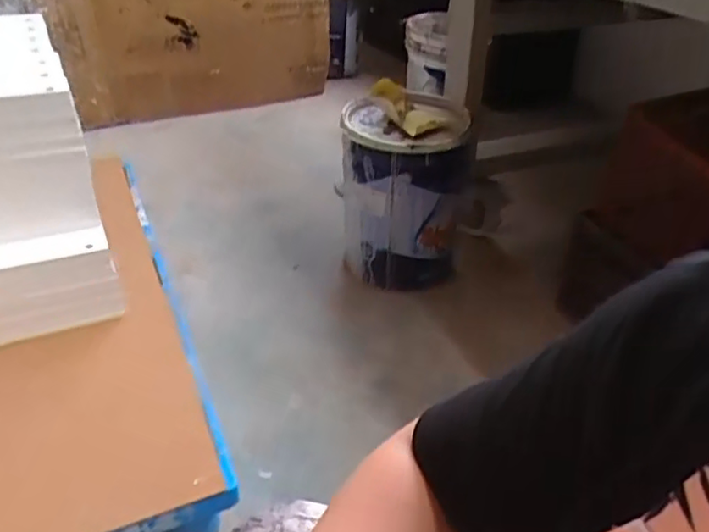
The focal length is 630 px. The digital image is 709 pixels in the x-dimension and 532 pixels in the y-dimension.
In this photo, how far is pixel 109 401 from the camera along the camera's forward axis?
1.056 m

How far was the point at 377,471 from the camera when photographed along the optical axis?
389 millimetres

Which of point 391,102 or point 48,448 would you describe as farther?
point 391,102

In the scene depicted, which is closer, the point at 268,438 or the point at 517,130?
the point at 268,438

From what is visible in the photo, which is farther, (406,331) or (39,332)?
(406,331)

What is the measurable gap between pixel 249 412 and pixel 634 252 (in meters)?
0.792

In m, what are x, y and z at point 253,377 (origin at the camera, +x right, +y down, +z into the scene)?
(-0.188, 0.209, 1.205)

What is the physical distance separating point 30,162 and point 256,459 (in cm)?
61.6

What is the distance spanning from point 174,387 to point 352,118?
68.0 cm

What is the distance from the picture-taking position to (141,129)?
213.5 cm

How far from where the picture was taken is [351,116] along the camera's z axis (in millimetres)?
1383

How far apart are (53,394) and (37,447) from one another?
8.4 centimetres

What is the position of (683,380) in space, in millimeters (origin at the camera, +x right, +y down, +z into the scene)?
(126, 44, 237)

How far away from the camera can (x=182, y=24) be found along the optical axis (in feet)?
6.628

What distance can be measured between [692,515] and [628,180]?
1.343m

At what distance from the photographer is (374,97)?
4.626 ft

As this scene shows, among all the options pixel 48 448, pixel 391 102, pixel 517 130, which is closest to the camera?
pixel 48 448

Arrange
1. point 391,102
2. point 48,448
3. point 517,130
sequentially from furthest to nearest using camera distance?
1. point 517,130
2. point 391,102
3. point 48,448

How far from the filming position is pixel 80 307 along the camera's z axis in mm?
1117

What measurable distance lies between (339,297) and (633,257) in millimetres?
663

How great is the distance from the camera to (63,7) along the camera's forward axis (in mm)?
1872

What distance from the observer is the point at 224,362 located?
3.958 ft

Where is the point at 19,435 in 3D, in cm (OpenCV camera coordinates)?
(-52.8, 26.8, 103.4)
